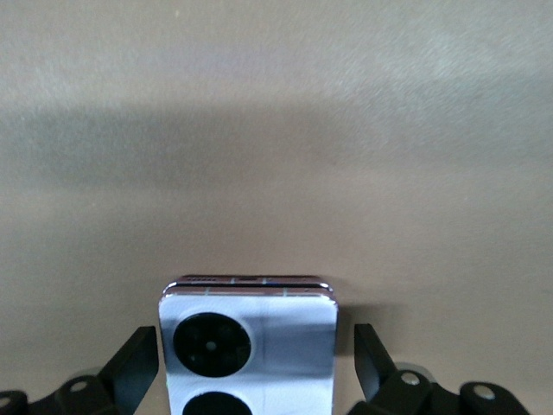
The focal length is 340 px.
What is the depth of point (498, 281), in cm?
14.6
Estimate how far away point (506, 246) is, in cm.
14.1
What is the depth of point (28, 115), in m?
0.133
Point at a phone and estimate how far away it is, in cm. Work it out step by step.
Location: (248, 341)
Opposite edges: (163, 344), (334, 344)
Span in the image = 334 − 163 = 171 px
True span ≈ 7.0 cm
Distance from the camera = focal length × true span / span in the image = 340 × 7.0 / 171 = 13.9 cm
